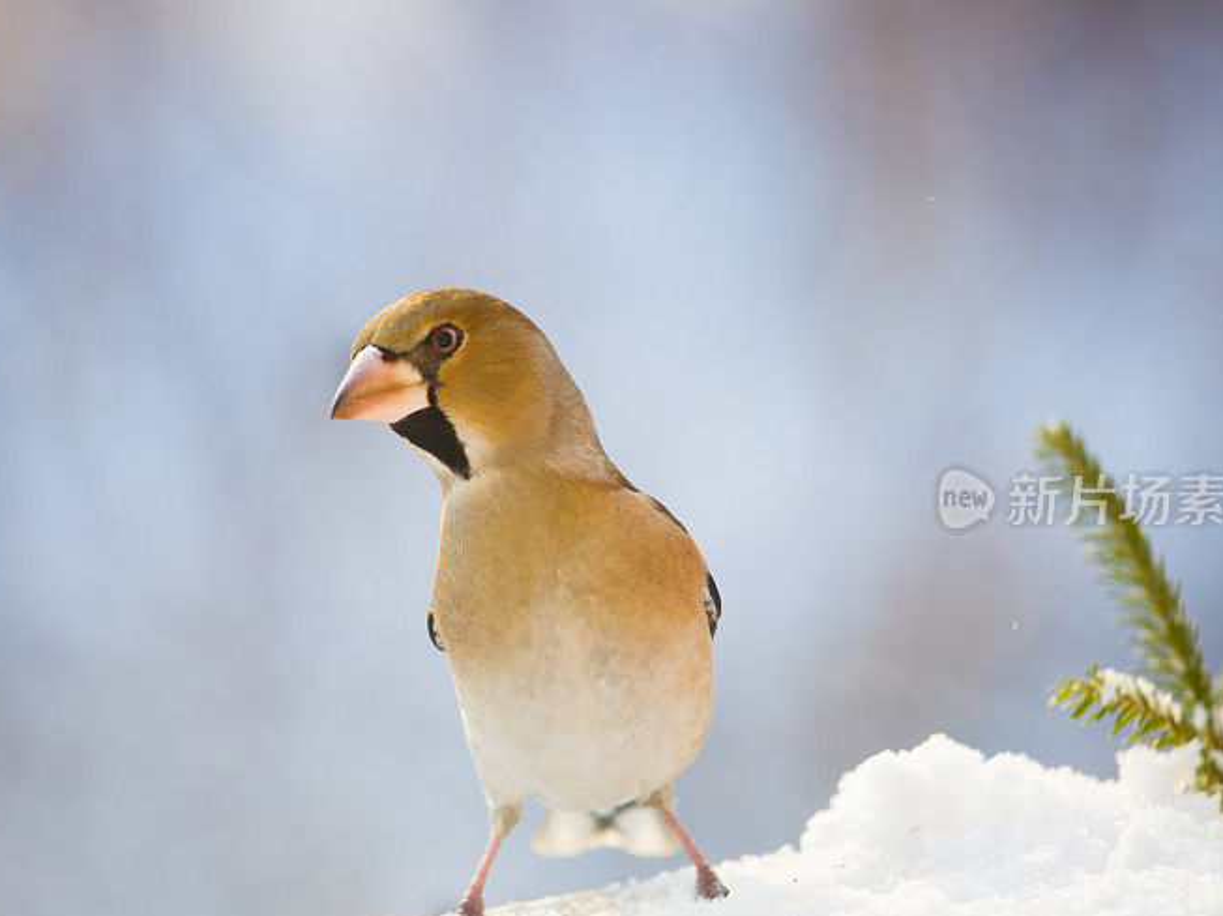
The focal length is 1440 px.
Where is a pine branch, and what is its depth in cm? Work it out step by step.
Pixel: (1132, 570)
Endpoints: (1053, 420), (1203, 701)
Apparent size = √((1203 - 1053)² + (701 - 420)²) = 319 px
Physical size ≈ 7.5 cm
Depth = focal length × physical size / apparent size = 1440 × 7.5 / 319 = 33.9 cm
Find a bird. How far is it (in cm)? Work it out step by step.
Pixel: (544, 587)
Endpoints: (442, 289), (701, 896)
Apparent size = √((701 - 442)² + (896 - 289)²) = 660 px
Physical size ≈ 16.8 cm
Depth = focal length × physical size / apparent size = 1440 × 16.8 / 660 = 36.7 cm
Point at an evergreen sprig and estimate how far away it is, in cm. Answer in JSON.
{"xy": [1162, 658], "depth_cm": 35.1}
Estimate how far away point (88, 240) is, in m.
0.503
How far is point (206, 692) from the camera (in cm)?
52.2
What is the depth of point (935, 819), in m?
0.392
